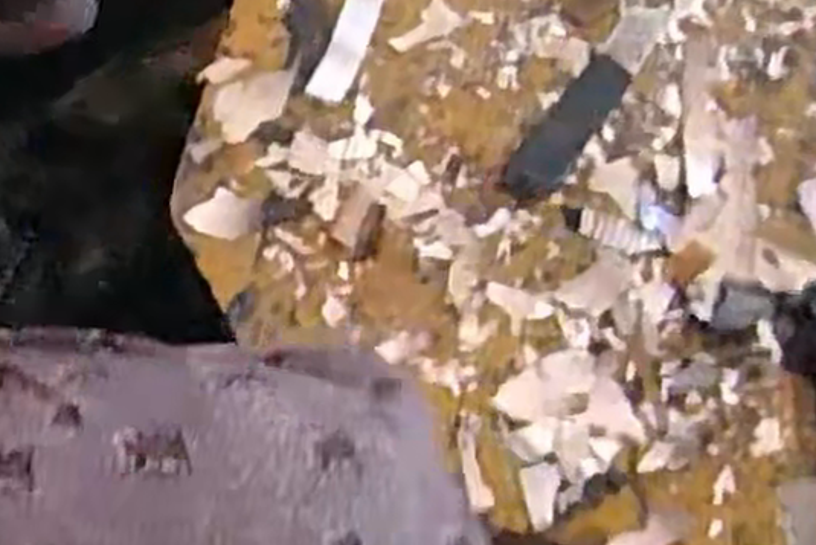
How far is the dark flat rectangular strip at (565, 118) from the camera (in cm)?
48.1
